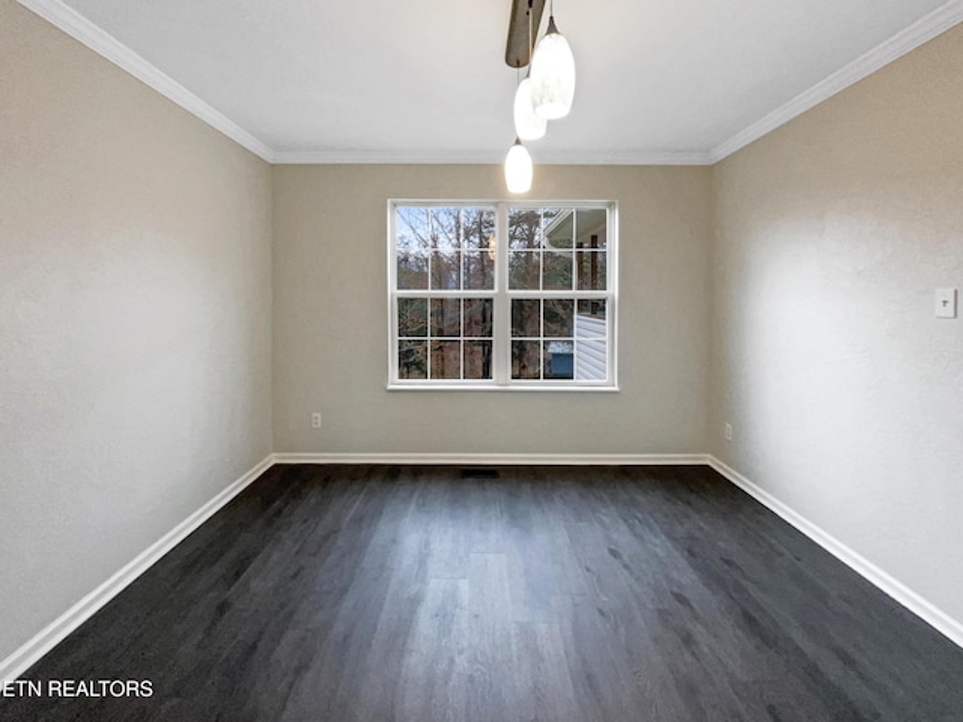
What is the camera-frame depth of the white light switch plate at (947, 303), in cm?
205.4
